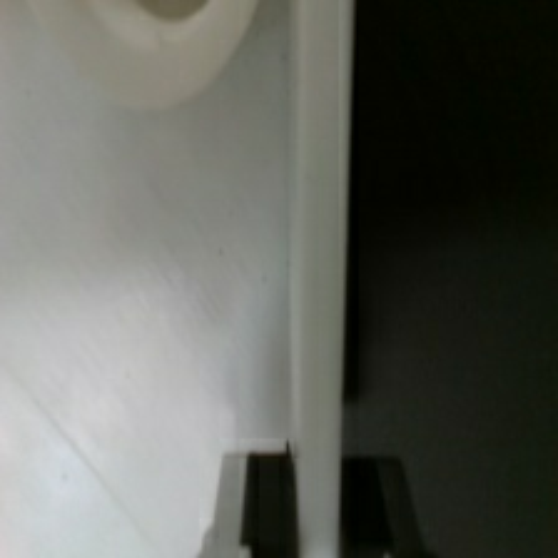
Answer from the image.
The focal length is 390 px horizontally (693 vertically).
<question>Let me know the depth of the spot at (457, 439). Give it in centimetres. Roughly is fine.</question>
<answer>~12 centimeters</answer>
